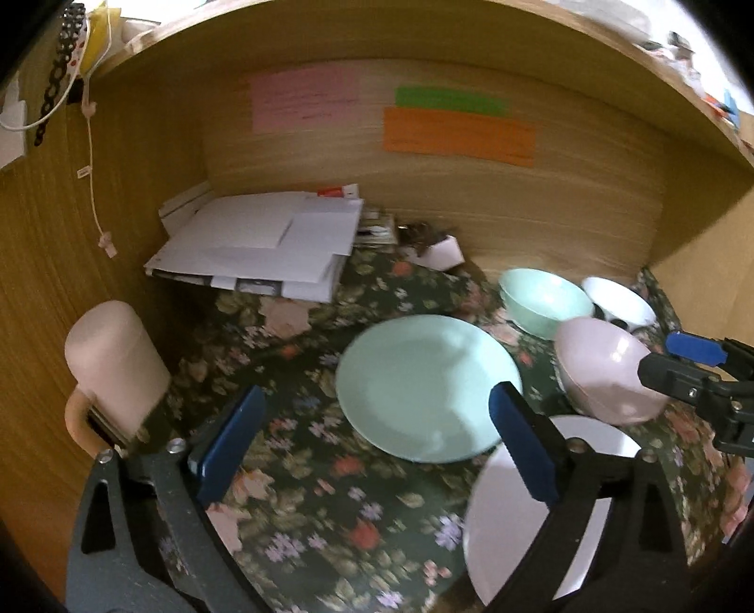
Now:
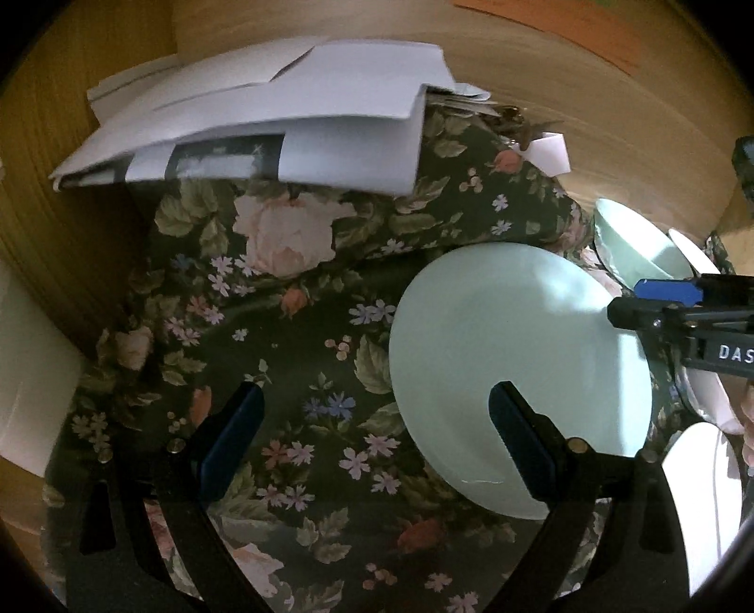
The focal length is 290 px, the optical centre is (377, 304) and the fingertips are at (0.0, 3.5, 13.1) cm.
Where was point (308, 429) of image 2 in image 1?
[294, 413]
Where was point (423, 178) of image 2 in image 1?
[349, 287]
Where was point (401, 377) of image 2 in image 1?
[342, 390]
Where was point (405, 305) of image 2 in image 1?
[348, 353]
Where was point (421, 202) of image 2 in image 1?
[352, 298]
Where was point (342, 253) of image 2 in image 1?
[314, 326]
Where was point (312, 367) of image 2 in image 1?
[298, 384]
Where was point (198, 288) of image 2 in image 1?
[236, 343]
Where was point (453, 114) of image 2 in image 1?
[366, 249]
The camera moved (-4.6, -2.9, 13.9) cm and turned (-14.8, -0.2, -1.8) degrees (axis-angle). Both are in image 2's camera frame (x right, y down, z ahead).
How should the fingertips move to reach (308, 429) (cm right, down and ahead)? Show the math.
In image 1: (294, 413)
Lens distortion: small
With the camera's turn undone = (294, 413) rotated by (14.8, 0.2, 1.8) degrees = (298, 331)
Shift in y = 331 − 429 = -98 px
Pixels from centre = 331 − 304 = 27 px
Depth = (focal length × move down − pixels from centre × move ahead) ÷ shift = (290 × (-2.9) − 27 × 13.9) ÷ (-98) = (-841 − 375.3) ÷ (-98) = -1216.3 ÷ (-98) = 12.4 cm
Right of the camera ≈ -3.2 cm
Down from the camera ≈ 5.9 cm
From the fingertips = (right, down, depth) − fingertips = (-3.2, 5.9, 12.4) − (0.0, 3.5, 13.1) = (-3.2, 2.4, -0.7) cm
Is that point where the fingertips would close? no
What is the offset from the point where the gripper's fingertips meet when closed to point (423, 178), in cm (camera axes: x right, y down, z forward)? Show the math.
In image 1: (349, 287)
Lens distortion: small
With the camera's turn undone = (349, 287) rotated by (14.8, 0.2, 1.8) degrees = (350, 208)
Shift in x = 350 − 423 = -73 px
Pixels from centre = 350 − 377 = -27 px
Depth = (focal length × move right − pixels from centre × move ahead) ÷ shift = (290 × (-4.6) − (-27) × 13.9) ÷ (-73) = (-1334 − (-375.3)) ÷ (-73) = -958.7 ÷ (-73) = 13.1 cm
Right of the camera ≈ 2.2 cm
Down from the camera ≈ -6.1 cm
From the fingertips = (right, down, depth) − fingertips = (2.2, -6.1, 13.1) − (0.0, 3.5, 13.1) = (2.2, -9.6, 0.0) cm
Is that point where the fingertips would close? no
